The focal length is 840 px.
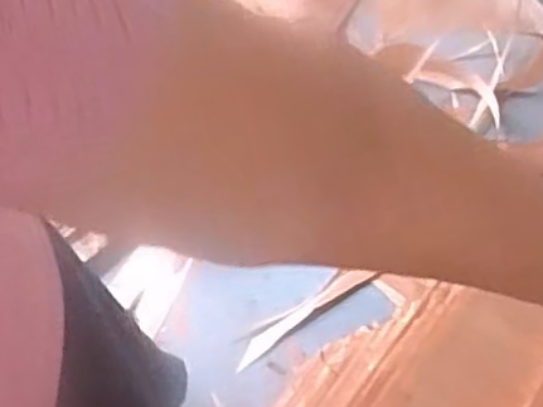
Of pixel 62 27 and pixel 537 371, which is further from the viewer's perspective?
pixel 537 371

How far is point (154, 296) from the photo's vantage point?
53.60 inches

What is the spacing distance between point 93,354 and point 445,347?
283 mm

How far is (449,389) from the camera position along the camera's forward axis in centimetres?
57.3

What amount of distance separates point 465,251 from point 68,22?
23.7 centimetres

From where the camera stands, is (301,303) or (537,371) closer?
(537,371)

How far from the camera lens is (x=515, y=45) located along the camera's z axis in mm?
1466

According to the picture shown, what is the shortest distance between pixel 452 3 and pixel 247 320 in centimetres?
67.0

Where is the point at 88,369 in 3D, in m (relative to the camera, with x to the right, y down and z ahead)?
(-0.148, 0.135, 0.682)

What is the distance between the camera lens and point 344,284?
1.318m

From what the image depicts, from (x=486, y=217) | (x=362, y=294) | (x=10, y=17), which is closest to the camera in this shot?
(x=10, y=17)

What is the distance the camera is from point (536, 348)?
58.8 centimetres

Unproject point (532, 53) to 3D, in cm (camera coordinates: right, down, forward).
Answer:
(45.7, -26.2, 145.9)

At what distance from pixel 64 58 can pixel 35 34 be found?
0.011m

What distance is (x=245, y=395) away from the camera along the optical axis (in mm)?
1306

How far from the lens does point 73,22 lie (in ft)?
0.600

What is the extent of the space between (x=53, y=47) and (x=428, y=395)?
453 millimetres

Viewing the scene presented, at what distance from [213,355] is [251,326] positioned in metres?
0.076

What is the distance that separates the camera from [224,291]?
4.423ft

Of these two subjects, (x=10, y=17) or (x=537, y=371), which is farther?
(x=537, y=371)

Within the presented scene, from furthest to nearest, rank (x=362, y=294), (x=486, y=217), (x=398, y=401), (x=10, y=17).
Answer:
(x=362, y=294) → (x=398, y=401) → (x=486, y=217) → (x=10, y=17)

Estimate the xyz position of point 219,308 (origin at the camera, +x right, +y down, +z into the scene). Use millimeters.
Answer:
(-83, 169, 1346)

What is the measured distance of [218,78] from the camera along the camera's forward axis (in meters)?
0.234
